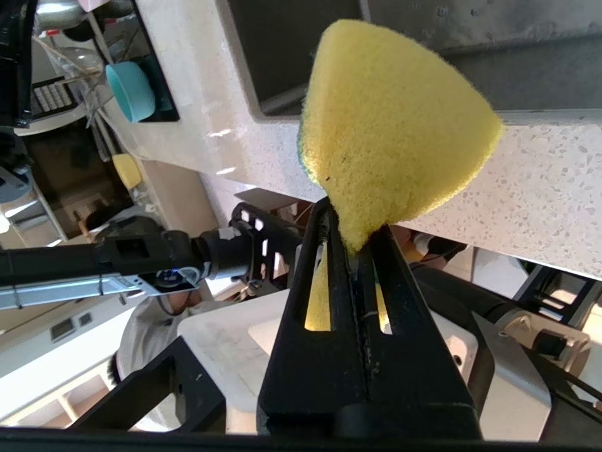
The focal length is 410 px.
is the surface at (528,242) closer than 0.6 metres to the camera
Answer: yep
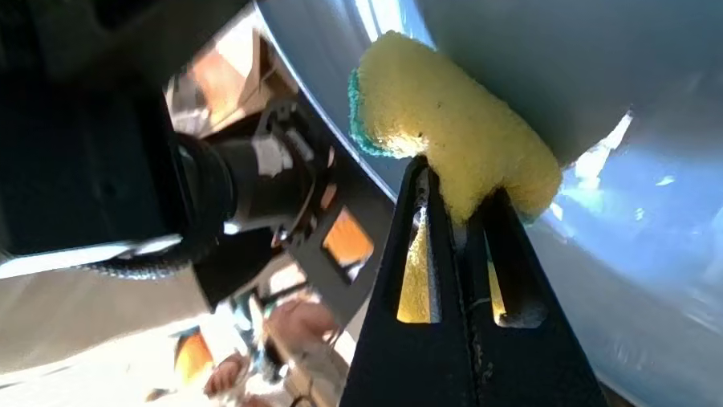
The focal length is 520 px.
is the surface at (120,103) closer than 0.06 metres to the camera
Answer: nope
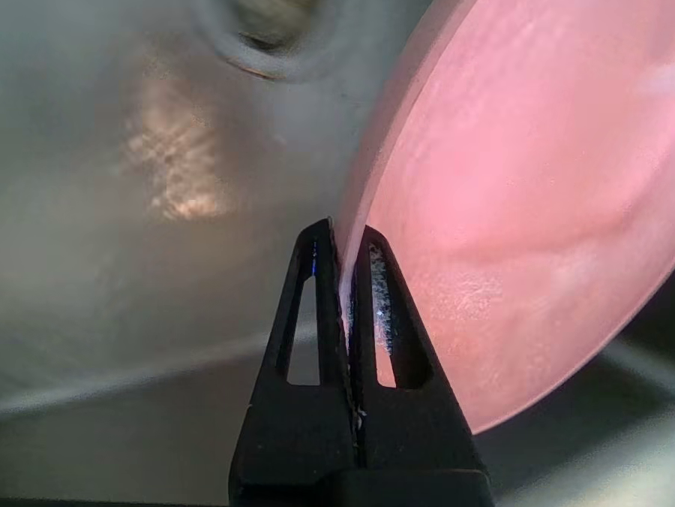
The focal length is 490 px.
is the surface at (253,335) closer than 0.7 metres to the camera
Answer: yep
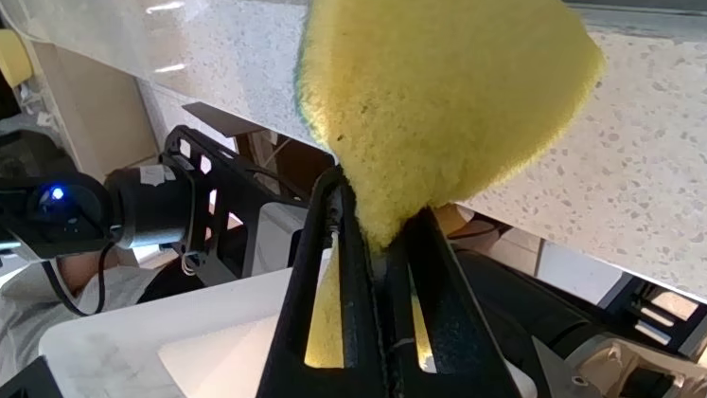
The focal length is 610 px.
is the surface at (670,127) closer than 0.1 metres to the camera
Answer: nope
